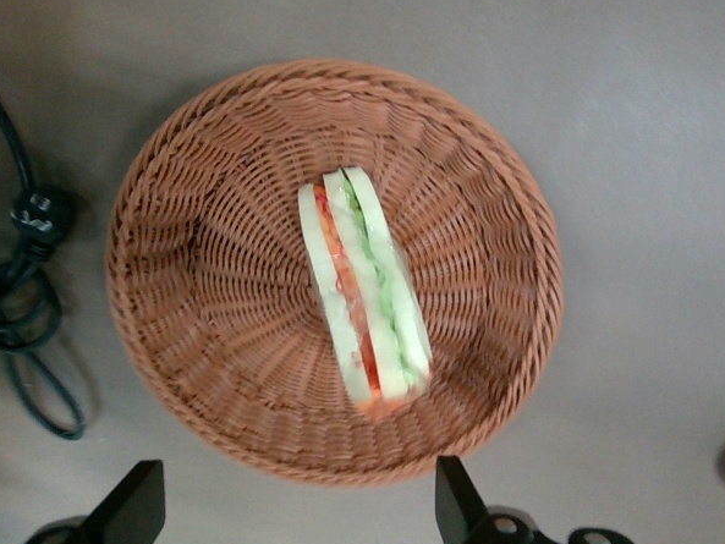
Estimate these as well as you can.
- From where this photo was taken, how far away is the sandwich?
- The sandwich sits about 25.8 centimeters away.
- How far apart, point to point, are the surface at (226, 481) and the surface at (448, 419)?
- 22.4 centimeters or so.
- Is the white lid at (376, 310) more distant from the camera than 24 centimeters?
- No white lid in view, so I can't say.
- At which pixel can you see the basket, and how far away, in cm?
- (204, 291), 35.5 centimeters
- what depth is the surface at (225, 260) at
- Its depth is about 34.4 centimeters.
